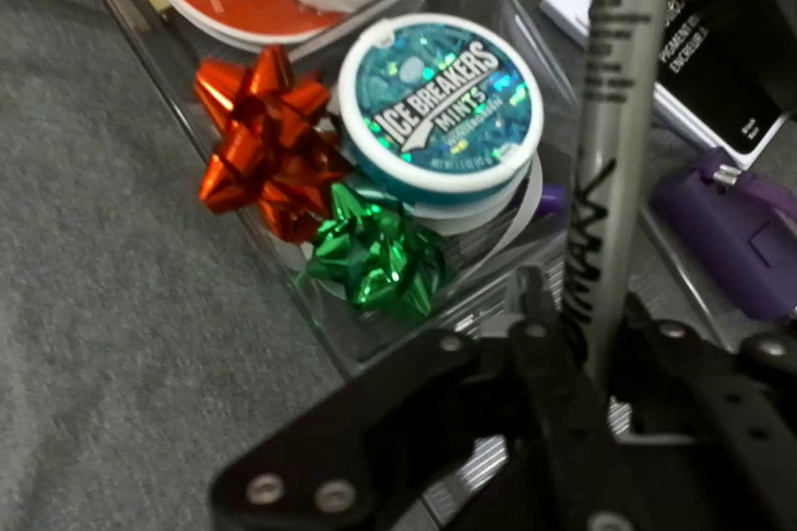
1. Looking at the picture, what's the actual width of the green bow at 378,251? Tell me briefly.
I'd estimate 1.6in.
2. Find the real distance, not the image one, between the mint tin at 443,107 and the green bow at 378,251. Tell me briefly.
That's roughly 2.3in.
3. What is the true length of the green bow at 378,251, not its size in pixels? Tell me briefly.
About 2.2in.
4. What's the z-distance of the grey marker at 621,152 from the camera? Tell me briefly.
That's 4.7in.
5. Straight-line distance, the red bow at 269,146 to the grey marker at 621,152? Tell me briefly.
They're about 4.9in apart.
